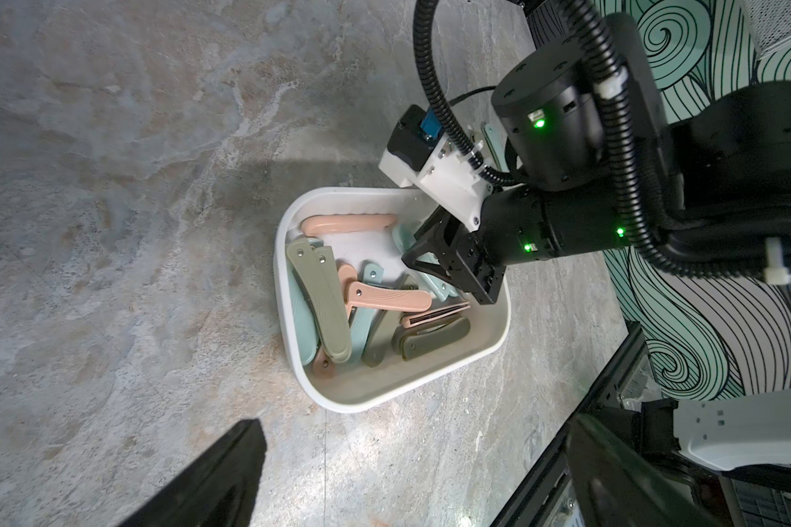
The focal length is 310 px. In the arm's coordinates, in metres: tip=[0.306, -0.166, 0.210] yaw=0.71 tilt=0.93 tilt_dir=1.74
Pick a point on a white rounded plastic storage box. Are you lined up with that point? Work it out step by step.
White rounded plastic storage box: at (361, 386)
Where the gripper would land if it went straight down: (271, 382)
Gap right in the image ≈ 0.063 m
Gap up in the image ≈ -0.004 m
Image right, in the arm's axes = (cos(yaw), sin(yaw)) = (cos(0.71), sin(0.71)) = (0.758, 0.652)
Image up, in the arm's axes = (-sin(yaw), cos(yaw)) = (-0.652, 0.758)
Move = gap right × image right + gap up × image up = 0.063 × (0.758, 0.652) + (-0.004) × (-0.652, 0.758) = (0.050, 0.038) m
Target = tip + move = (0.306, -0.166) + (0.050, 0.038) = (0.356, -0.128) m
Distance to move = √(0.050² + 0.038²) = 0.063 m
Lined up (within 0.02 m)? 0.063 ≥ 0.02, so no
